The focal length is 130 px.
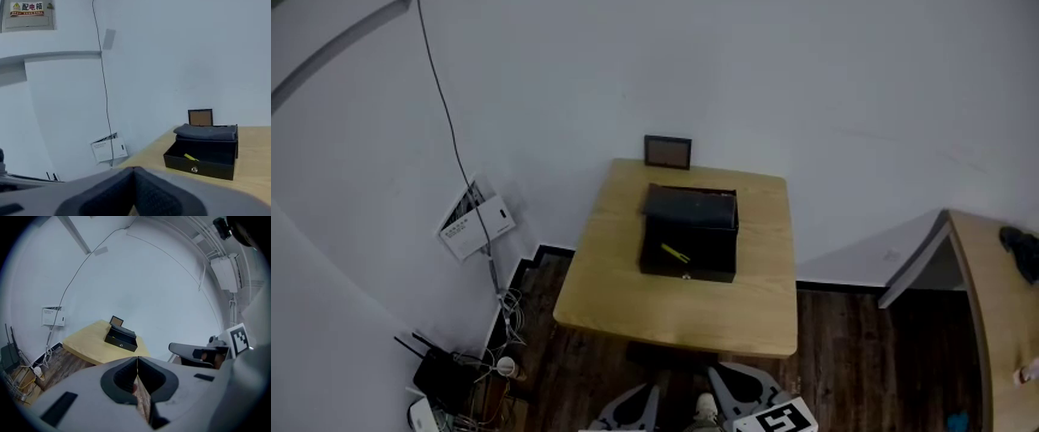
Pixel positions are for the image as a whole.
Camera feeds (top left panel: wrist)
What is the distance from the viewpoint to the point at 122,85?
1.128 meters

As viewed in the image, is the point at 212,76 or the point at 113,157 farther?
the point at 113,157

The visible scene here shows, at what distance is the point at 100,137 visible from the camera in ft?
3.631

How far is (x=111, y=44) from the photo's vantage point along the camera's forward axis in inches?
43.54

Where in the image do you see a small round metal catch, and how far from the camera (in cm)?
[195, 169], 36.1 cm

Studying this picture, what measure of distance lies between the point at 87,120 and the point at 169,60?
798 mm

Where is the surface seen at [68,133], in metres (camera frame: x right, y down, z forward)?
(-0.532, 0.205, 0.925)

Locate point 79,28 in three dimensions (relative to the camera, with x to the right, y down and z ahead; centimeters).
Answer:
(-48.9, -70.1, 93.9)

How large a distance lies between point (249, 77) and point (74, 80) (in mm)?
1167

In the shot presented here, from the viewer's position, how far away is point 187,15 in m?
0.612

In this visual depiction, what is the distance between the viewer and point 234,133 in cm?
37.7

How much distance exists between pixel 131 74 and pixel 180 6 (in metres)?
0.608

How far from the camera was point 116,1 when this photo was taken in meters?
0.925

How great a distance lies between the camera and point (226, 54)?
0.543 meters

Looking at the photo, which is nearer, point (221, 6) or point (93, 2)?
point (221, 6)

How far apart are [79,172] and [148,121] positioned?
28.66 inches

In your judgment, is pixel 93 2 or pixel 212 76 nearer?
pixel 212 76

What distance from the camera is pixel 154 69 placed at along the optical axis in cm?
87.1
